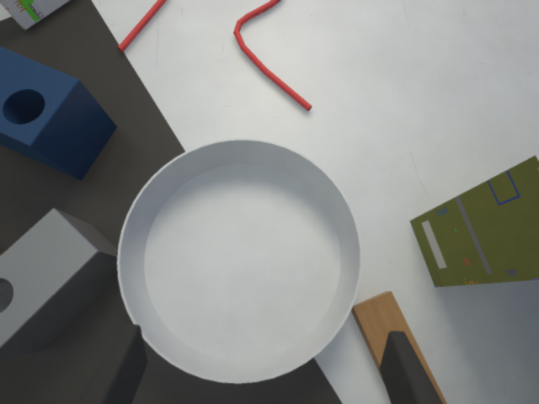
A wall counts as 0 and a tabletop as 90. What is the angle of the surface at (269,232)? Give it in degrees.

90

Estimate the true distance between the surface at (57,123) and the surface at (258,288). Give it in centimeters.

14.9

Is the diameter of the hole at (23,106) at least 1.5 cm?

Yes

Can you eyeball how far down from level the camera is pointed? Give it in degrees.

73

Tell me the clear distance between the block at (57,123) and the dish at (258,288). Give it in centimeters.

5.4

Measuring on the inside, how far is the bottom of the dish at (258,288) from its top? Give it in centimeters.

2.7

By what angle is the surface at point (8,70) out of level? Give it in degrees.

0

